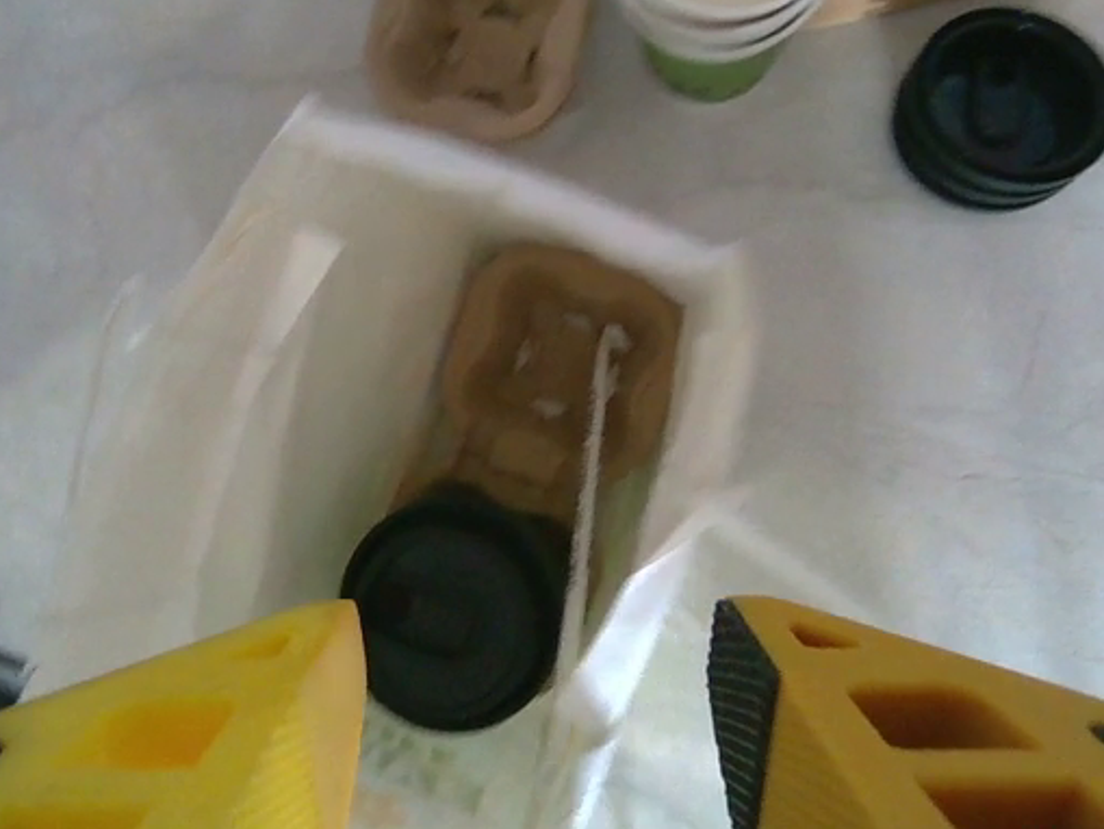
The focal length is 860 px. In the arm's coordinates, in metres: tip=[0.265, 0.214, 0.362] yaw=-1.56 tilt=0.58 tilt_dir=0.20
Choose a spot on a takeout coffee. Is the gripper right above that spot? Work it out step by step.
Takeout coffee: pixel (460, 604)
Where the gripper would land: (620, 468)
Offset right in the picture ≈ -0.056 m
Offset up in the picture ≈ -0.043 m
Picture right, in the arm's axes = (cos(yaw), sin(yaw)) = (cos(-1.56), sin(-1.56)) = (0.011, -1.000)
Picture up, in the arm's axes = (-sin(yaw), cos(yaw)) = (1.000, 0.011)
Move = offset right × picture right + offset up × picture up = -0.056 × (0.011, -1.000) + (-0.043) × (1.000, 0.011) = (-0.044, 0.056) m
Target = tip + move = (0.265, 0.214) + (-0.044, 0.056) = (0.221, 0.270) m
Distance to move = √((-0.044)² + 0.056²) = 0.071 m
Lined up (within 0.02 m)? 0.071 ≥ 0.02, so no
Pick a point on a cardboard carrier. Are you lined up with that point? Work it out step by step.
Cardboard carrier: pixel (547, 354)
Where the gripper would land: (620, 468)
Offset right in the picture ≈ -0.035 m
Offset up in the picture ≈ 0.057 m
Picture right, in the arm's axes = (cos(yaw), sin(yaw)) = (cos(-1.56), sin(-1.56)) = (0.011, -1.000)
Picture up, in the arm's axes = (-sin(yaw), cos(yaw)) = (1.000, 0.011)
Move = offset right × picture right + offset up × picture up = -0.035 × (0.011, -1.000) + 0.057 × (1.000, 0.011) = (0.057, 0.036) m
Target = tip + move = (0.265, 0.214) + (0.057, 0.036) = (0.322, 0.250) m
Distance to move = √(0.057² + 0.036²) = 0.067 m
Lined up (within 0.02 m)? 0.067 ≥ 0.02, so no
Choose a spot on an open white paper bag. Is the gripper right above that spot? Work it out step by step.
Open white paper bag: pixel (254, 409)
Where the gripper would land: (620, 468)
Offset right in the picture ≈ -0.099 m
Offset up in the picture ≈ 0.029 m
Picture right, in the arm's axes = (cos(yaw), sin(yaw)) = (cos(-1.56), sin(-1.56)) = (0.011, -1.000)
Picture up, in the arm's axes = (-sin(yaw), cos(yaw)) = (1.000, 0.011)
Move = offset right × picture right + offset up × picture up = -0.099 × (0.011, -1.000) + 0.029 × (1.000, 0.011) = (0.028, 0.099) m
Target = tip + move = (0.265, 0.214) + (0.028, 0.099) = (0.293, 0.313) m
Distance to move = √(0.028² + 0.099²) = 0.103 m
Lined up (within 0.02 m)? 0.103 ≥ 0.02, so no
